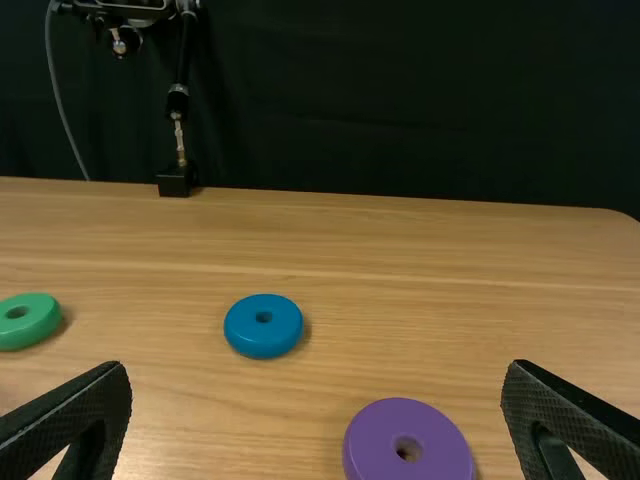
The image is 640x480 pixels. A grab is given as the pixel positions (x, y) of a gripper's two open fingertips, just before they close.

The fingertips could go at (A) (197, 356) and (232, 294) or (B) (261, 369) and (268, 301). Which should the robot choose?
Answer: B

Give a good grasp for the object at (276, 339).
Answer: [[212, 334], [314, 329]]

